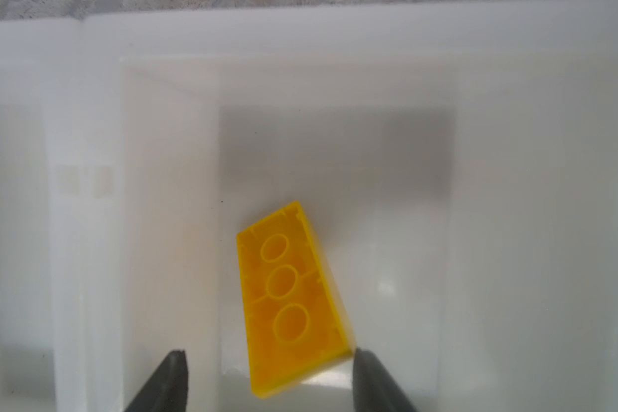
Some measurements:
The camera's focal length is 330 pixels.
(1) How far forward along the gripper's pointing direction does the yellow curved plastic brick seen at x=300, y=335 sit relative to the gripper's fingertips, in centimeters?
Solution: The yellow curved plastic brick seen at x=300, y=335 is 0.6 cm ahead.
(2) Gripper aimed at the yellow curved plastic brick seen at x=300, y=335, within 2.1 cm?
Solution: Yes
